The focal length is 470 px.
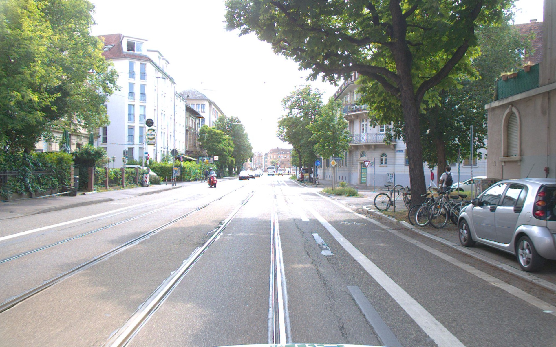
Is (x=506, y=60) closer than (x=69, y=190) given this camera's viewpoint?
No

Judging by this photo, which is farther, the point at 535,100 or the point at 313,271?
the point at 535,100

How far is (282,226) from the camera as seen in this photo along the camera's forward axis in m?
13.3

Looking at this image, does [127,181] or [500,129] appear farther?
[127,181]

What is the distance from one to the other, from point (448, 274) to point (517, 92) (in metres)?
12.9

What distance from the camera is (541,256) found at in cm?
743

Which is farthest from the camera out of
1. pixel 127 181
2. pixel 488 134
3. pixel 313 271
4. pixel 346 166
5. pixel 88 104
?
pixel 346 166

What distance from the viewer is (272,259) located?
8236mm

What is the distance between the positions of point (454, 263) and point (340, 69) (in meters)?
10.2

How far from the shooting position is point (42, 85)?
19.9 metres

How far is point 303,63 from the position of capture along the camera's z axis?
18521mm

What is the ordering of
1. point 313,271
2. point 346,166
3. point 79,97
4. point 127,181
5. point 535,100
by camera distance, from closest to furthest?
point 313,271 < point 535,100 < point 79,97 < point 127,181 < point 346,166

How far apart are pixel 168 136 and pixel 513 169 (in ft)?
209

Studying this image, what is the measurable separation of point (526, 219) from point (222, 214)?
10.7 meters

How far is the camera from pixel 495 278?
23.4 feet

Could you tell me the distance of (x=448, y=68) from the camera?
1533 centimetres

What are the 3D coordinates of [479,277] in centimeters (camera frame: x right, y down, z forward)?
(301, 156, 715)

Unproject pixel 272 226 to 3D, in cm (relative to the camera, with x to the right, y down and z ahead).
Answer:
(-29, 147, 1285)

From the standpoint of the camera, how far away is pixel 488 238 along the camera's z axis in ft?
30.1

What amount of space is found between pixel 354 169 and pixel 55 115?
3655cm

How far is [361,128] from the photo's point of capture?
5248 centimetres

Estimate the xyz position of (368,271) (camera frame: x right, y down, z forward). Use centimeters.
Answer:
(133, 149, 724)

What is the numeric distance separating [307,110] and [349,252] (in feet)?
156
